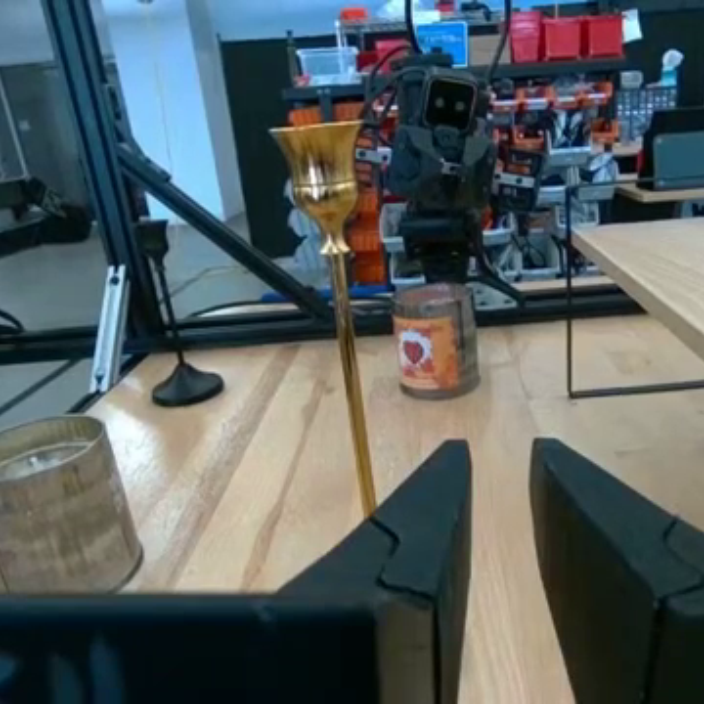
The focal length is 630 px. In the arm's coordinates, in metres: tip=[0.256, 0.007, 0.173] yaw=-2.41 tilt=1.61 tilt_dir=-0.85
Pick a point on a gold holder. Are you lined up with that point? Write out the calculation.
Gold holder: at (319, 145)
Going straight down, the gripper lands: below the image
Error right in the image ≈ -0.046 m
Error up in the image ≈ 0.129 m
Image right, in the arm's axes = (cos(yaw), sin(yaw)) = (cos(-2.41), sin(-2.41)) = (-0.744, -0.668)
Image up, in the arm's axes = (-sin(yaw), cos(yaw)) = (0.668, -0.744)
Move = error right * image right + error up * image up = -0.046 * (-0.744, -0.668) + 0.129 * (0.668, -0.744) = (0.120, -0.065) m
Target = tip + move = (0.256, 0.007) + (0.120, -0.065) = (0.376, -0.058) m
Length of the move = sqrt(0.120^2 + (-0.065)^2) = 0.136 m
Lined up (within 0.02 m)? 0.136 >= 0.02, so no
